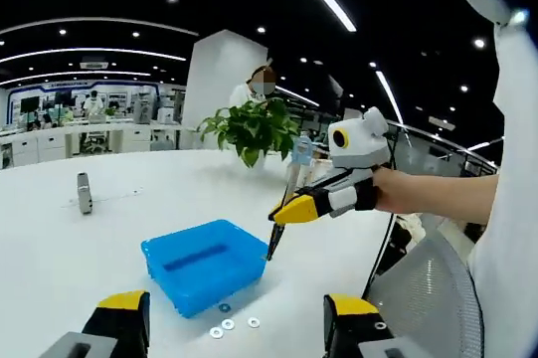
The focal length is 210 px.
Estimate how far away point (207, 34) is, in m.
2.876
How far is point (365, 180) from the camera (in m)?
0.213
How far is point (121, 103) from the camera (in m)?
4.465
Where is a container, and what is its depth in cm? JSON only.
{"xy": [200, 264], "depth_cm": 32.6}
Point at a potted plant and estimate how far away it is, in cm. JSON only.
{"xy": [260, 128], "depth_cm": 71.1}
